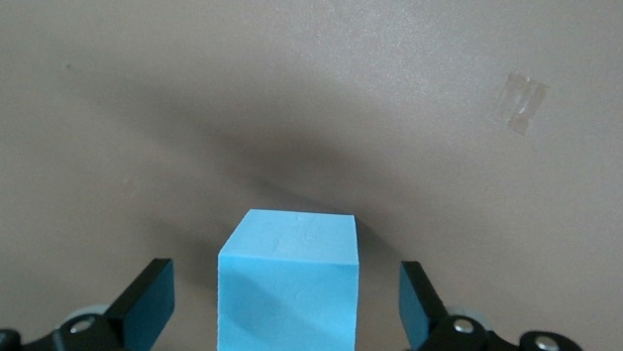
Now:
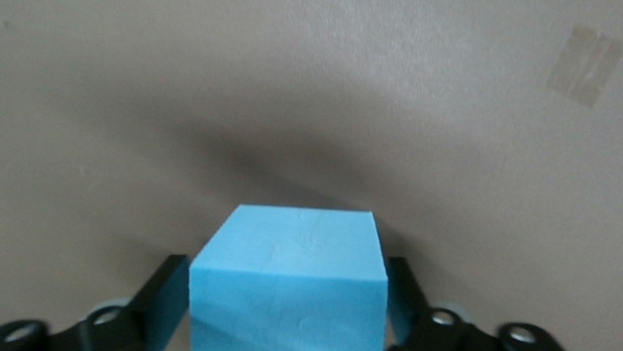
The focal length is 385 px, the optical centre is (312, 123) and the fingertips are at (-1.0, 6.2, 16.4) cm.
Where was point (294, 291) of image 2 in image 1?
[293, 272]
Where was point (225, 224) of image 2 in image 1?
[240, 224]
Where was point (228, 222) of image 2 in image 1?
[242, 222]
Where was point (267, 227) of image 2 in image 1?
[273, 226]
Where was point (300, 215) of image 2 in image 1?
[297, 218]
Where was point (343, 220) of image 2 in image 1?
[330, 222]
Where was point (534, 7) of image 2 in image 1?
[479, 57]
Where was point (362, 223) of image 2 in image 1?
[345, 224]
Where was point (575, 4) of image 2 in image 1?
[510, 56]
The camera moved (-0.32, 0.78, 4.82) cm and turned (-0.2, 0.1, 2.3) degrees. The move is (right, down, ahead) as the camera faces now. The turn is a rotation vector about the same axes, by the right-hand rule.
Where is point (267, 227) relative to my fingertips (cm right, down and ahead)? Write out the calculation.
Match in image 1: (273, 226)
Lens distortion: small
Without the rotation = (273, 226) rotated by (0.2, -0.1, -2.3) degrees = (276, 226)
Disparity in x = 276 - 267 = 9 px, too small to triangulate
Estimated depth ≈ 15.5 cm
Right of the camera = (x - centre x) · depth / focal length = (267 - 312) · 15.5 / 385 = -1.8 cm
Down from the camera = (y - centre y) · depth / focal length = (227 - 123) · 15.5 / 385 = 4.2 cm
Offset = (right, down, depth) - fingertips = (-1.8, 4.2, 15.5) - (-1.0, 6.2, 16.4) = (-0.8, -2.0, -0.9) cm
If I closed now, would that point be between the fingertips? no
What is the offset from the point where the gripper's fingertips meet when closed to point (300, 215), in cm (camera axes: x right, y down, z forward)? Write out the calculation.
Match in image 1: (297, 218)
Lens distortion: small
Without the rotation = (297, 218) rotated by (0.2, -0.1, -2.3) degrees = (300, 217)
Disparity in y = 217 - 215 = 2 px, too small to triangulate
Estimated depth ≈ 16.7 cm
Right of the camera = (x - centre x) · depth / focal length = (300 - 312) · 16.7 / 385 = -0.5 cm
Down from the camera = (y - centre y) · depth / focal length = (215 - 123) · 16.7 / 385 = 4.0 cm
Offset = (right, down, depth) - fingertips = (-0.5, 4.0, 16.7) - (-1.0, 6.2, 16.4) = (0.5, -2.2, 0.3) cm
If I closed now, would that point be between the fingertips? no
